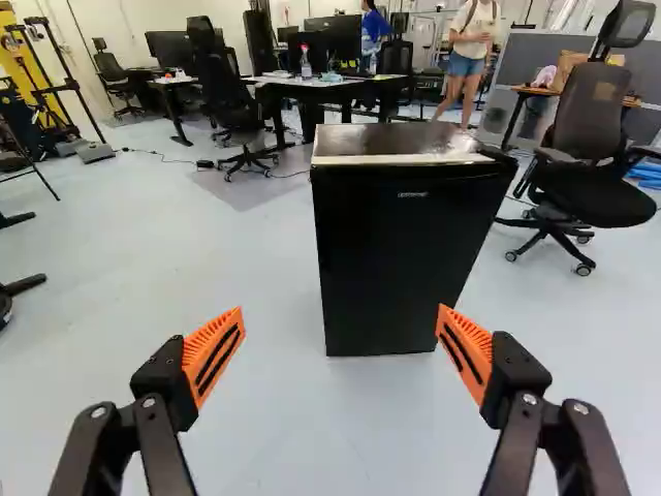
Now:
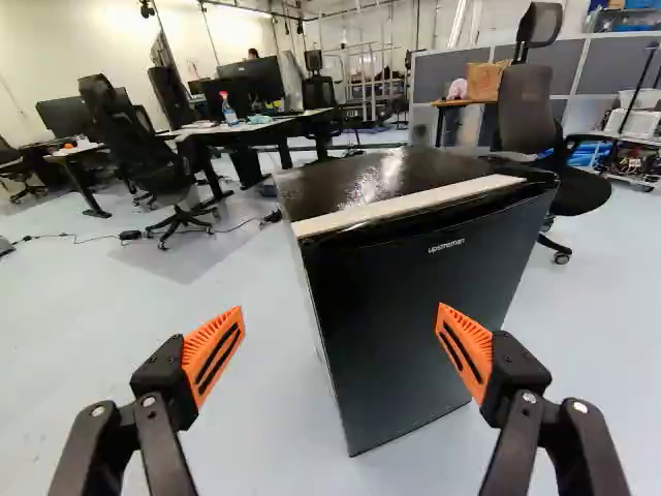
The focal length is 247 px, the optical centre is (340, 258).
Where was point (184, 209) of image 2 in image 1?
[251, 150]
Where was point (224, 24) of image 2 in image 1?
out of view
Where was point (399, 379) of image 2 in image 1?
[369, 299]
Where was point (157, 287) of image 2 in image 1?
[218, 209]
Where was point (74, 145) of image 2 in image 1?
[173, 75]
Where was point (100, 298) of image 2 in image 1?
[176, 207]
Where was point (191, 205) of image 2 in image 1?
[257, 148]
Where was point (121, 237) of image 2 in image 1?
[197, 164]
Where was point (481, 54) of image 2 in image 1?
[585, 42]
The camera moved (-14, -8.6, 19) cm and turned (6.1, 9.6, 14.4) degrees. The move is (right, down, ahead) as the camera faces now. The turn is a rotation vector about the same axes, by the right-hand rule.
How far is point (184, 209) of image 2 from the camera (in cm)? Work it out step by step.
Match in image 1: (251, 150)
Lens distortion: small
With the camera's turn undone = (251, 150) rotated by (-6.1, -9.6, -14.4) degrees = (183, 204)
Parallax in y = 204 - 209 = -5 px, too small to triangulate
Estimated depth ≈ 241.2 cm
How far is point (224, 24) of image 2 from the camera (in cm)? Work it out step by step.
Match in image 1: out of view, so can't triangulate
Estimated depth ≈ 526.3 cm
